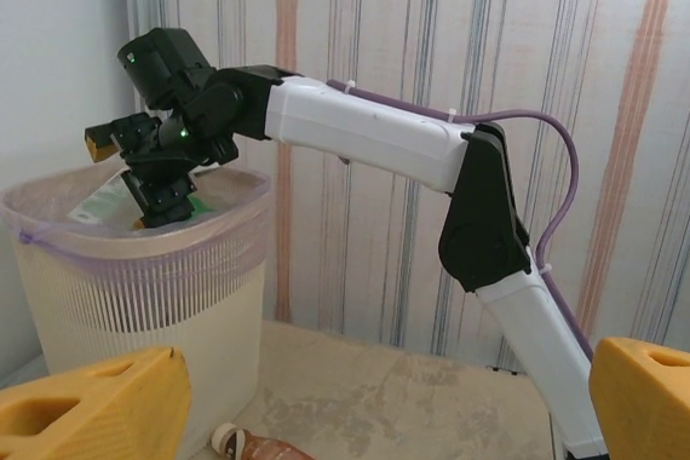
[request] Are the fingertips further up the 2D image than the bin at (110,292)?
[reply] no
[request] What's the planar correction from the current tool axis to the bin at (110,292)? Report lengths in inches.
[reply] left: 9.9 in, then down: 7.9 in
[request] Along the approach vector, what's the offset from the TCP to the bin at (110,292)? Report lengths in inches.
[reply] 10.8 in
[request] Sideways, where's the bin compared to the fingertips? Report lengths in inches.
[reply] left: 9.9 in
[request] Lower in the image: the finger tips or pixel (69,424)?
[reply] pixel (69,424)
